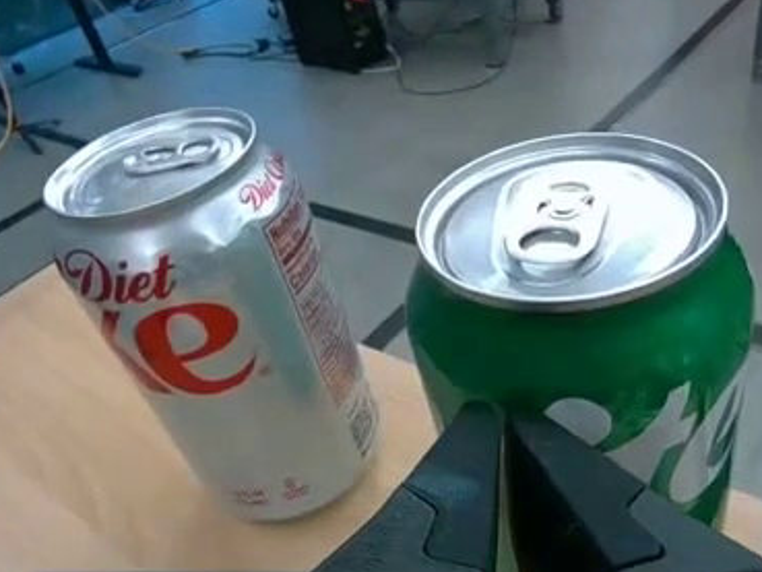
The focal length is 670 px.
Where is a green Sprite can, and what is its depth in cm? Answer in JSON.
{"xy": [583, 294], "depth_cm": 10.2}
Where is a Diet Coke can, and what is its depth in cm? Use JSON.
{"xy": [188, 246], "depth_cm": 15.7}
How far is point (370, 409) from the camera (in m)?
0.233
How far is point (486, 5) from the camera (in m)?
3.116
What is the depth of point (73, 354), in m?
0.322
